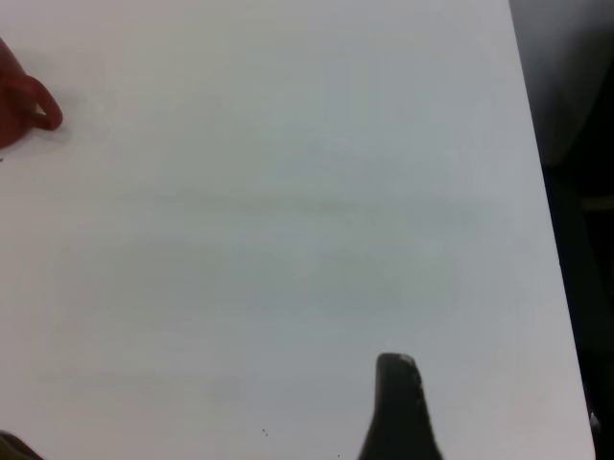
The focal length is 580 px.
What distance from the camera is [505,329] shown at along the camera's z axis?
489 millimetres

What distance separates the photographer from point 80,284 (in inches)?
19.30

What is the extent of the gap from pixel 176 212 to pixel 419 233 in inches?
8.74

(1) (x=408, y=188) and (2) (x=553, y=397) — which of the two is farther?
(1) (x=408, y=188)

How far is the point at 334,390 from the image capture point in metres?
0.46

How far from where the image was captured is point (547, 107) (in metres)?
1.16

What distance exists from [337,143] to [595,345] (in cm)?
43.6

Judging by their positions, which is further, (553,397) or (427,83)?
(427,83)

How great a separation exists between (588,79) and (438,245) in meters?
0.74

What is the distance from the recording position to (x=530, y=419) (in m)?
0.45

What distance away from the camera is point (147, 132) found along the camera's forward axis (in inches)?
22.52

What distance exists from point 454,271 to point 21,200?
0.39 metres

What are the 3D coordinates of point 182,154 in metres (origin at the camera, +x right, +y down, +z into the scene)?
(-0.114, -0.077, 0.561)

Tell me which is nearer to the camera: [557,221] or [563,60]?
[557,221]

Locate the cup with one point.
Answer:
(9,96)

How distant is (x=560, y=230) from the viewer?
828mm

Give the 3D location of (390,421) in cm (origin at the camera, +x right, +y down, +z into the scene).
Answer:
(1.5, 3.1, 9.8)

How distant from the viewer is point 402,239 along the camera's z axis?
527mm
